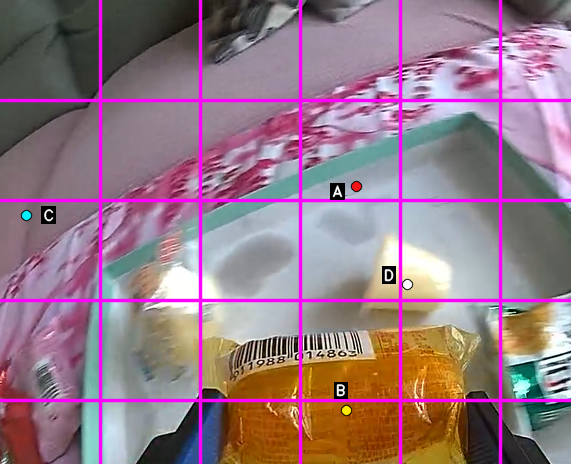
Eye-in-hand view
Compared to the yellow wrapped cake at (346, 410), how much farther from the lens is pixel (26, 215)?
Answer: My estimate is 49.2 cm.
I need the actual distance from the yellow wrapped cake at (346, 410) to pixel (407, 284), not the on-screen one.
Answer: Estimated: 9.7 cm.
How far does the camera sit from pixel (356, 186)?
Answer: Somewhere near 27.9 cm.
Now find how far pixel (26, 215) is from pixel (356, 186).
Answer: It's about 57.8 cm.
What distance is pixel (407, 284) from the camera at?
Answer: Maybe 18.7 cm.
